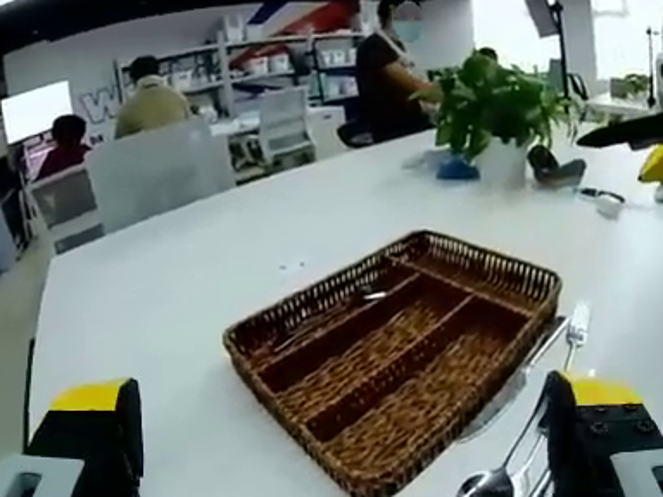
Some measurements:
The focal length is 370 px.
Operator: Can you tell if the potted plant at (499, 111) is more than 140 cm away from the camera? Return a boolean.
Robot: false
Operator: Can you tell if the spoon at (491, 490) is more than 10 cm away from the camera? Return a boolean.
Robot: true
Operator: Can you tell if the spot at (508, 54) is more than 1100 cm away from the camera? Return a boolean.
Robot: false
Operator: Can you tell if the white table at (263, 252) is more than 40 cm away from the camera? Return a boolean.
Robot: true
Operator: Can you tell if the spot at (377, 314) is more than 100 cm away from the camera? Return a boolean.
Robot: false
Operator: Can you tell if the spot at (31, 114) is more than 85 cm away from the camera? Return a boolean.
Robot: true
